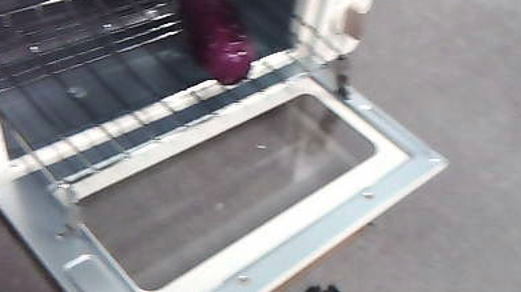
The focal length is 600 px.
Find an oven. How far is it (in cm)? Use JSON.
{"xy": [170, 190], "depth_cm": 47.6}
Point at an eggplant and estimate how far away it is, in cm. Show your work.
Pixel: (221, 44)
Edges: (186, 31), (235, 8)
Size in pixels = √((235 - 186)² + (31 - 8)²) = 54 px
Physical size ≈ 4.2 cm
Distance from the camera = focal length · physical size / size in pixels = 600 · 4.2 / 54 = 46.7 cm
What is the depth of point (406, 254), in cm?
48.1
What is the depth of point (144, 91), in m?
0.494
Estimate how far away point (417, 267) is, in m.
0.474
